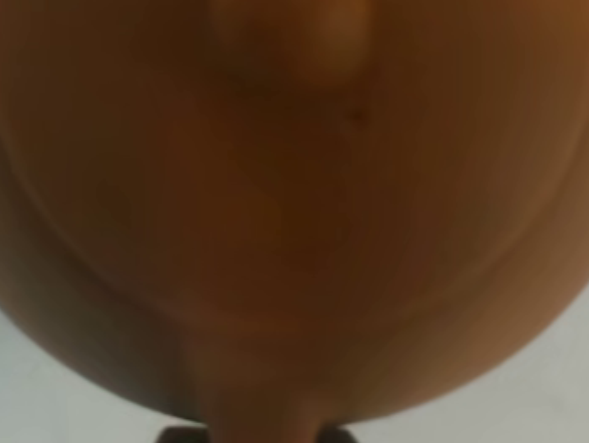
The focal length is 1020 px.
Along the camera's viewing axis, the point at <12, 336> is 20 centimetres out.
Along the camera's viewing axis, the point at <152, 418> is 20 centimetres out.
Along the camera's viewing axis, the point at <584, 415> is 21 centimetres out.
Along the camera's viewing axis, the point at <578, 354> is 21 centimetres out.
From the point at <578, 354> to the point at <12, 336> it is 11 centimetres.
